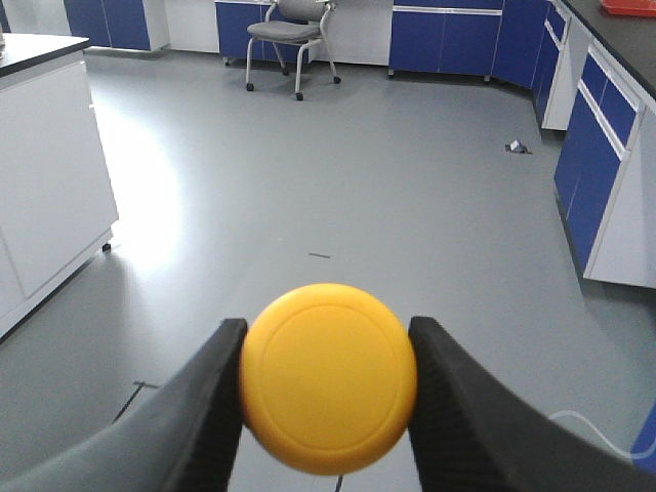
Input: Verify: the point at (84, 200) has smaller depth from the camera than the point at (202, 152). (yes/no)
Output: Yes
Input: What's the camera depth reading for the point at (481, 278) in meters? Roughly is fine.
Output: 1.8 m
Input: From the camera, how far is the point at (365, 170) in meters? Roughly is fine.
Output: 2.6 m
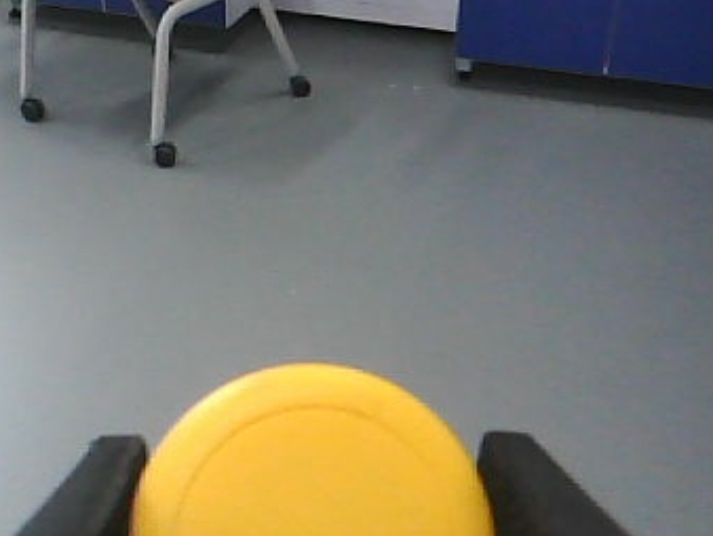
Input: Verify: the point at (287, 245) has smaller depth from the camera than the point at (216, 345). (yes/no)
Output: No
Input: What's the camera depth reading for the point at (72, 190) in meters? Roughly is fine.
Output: 2.3 m
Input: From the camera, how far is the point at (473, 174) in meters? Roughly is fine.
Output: 2.4 m
